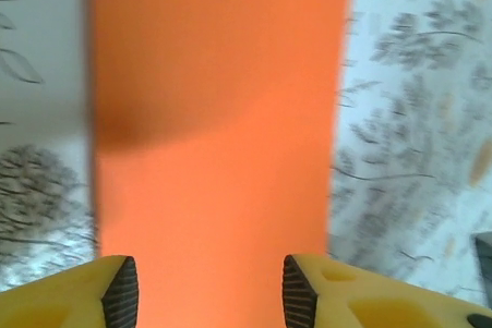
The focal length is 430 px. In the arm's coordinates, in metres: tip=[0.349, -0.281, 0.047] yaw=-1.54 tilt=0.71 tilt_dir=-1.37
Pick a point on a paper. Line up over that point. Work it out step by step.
Paper: pixel (215, 129)
Where the gripper would land: (138, 216)
Offset right in the image ≈ 0.028 m
Offset up in the image ≈ 0.018 m
Image right, in the arm's axes = (cos(yaw), sin(yaw)) = (cos(-1.54), sin(-1.54)) = (0.031, -1.000)
Image up, in the arm's axes = (-sin(yaw), cos(yaw)) = (1.000, 0.031)
Move = offset right · image right + offset up · image up = 0.028 · (0.031, -1.000) + 0.018 · (1.000, 0.031) = (0.019, -0.027) m
Target = tip + move = (0.349, -0.281) + (0.019, -0.027) = (0.368, -0.308) m
Distance to move = √(0.019² + (-0.027)²) = 0.033 m
Lined up to begin with (within 0.02 m)? 0.033 ≥ 0.02, so no
